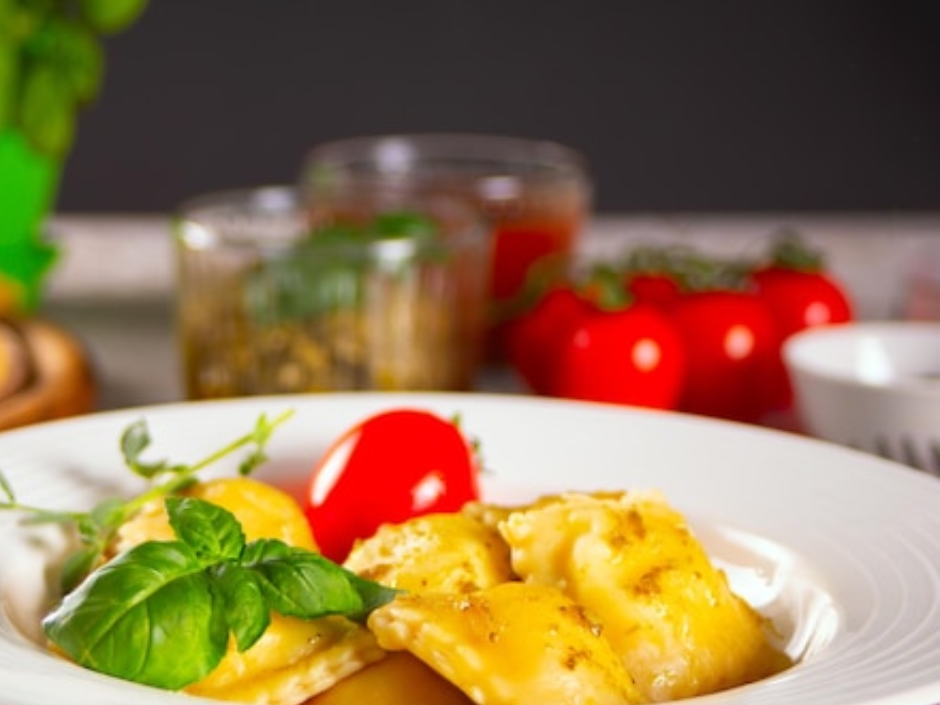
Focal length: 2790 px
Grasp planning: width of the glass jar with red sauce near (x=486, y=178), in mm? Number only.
95
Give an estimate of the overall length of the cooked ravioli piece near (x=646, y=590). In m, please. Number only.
0.061
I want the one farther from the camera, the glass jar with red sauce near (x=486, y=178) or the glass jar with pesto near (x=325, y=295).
glass jar with red sauce
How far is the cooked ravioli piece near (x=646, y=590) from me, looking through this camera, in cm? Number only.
59.6
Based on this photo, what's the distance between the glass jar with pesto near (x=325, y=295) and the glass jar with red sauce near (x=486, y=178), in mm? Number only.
167
